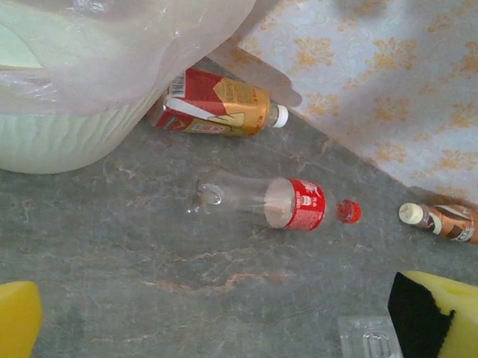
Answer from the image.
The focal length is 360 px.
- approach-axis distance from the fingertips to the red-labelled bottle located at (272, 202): 27.3 centimeters
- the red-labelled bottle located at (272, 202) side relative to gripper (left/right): Right
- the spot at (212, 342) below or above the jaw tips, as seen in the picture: Below
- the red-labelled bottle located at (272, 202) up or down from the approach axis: Down
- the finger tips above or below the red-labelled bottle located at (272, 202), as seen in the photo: Below
